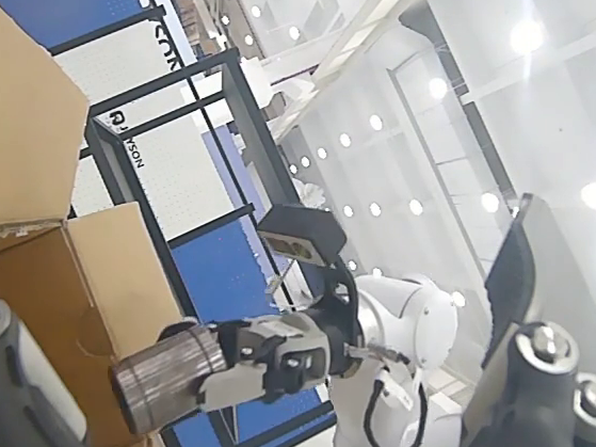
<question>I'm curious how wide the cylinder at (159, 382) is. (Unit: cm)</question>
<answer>5.0 centimeters</answer>
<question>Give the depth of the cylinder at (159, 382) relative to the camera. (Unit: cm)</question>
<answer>32.8 centimeters</answer>
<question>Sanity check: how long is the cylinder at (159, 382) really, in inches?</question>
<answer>2.8 inches</answer>
